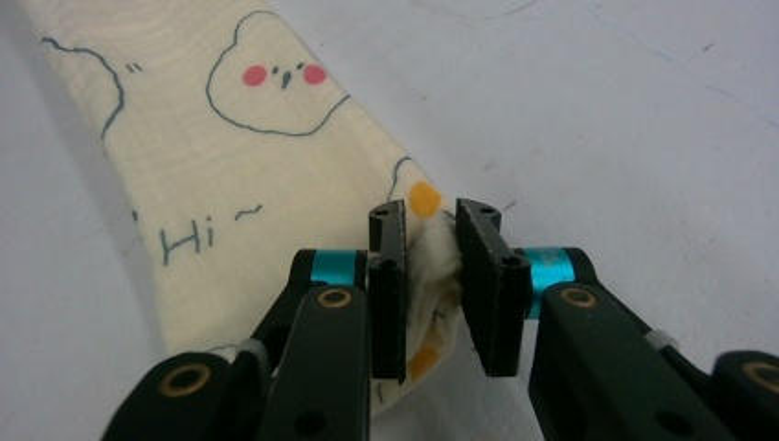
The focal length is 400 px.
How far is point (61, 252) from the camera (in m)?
0.133
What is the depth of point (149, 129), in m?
0.139
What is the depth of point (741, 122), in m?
0.119
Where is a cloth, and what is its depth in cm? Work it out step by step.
Location: (258, 162)
Opposite edges: (140, 231), (380, 130)
Span in the image = √((380 - 140)² + (231 - 130)²) = 260 px
Physical span ≈ 7.9 cm
Depth = focal length · physical span / span in the image = 400 · 7.9 / 260 = 12.2 cm
